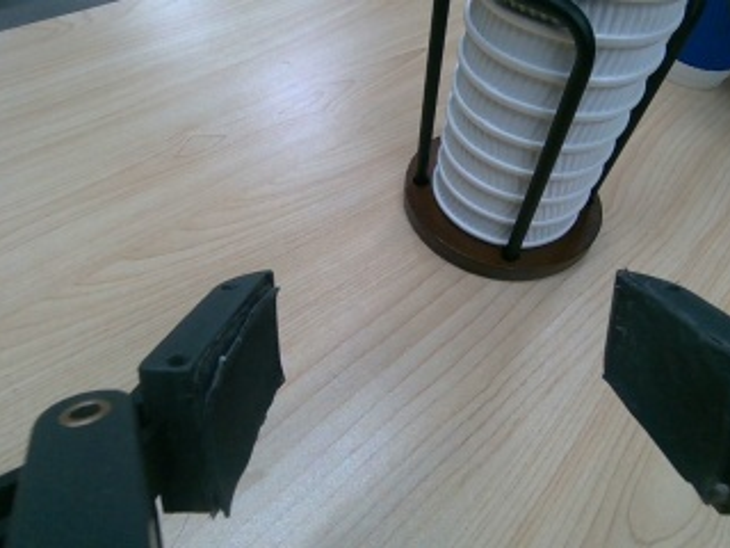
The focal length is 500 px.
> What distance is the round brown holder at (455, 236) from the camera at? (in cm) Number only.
24.4
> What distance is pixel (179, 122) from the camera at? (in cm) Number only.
30.4
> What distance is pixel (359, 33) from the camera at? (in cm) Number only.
37.6
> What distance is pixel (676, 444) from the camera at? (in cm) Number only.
7.7
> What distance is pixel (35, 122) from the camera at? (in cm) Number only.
29.7
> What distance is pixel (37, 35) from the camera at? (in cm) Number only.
35.1
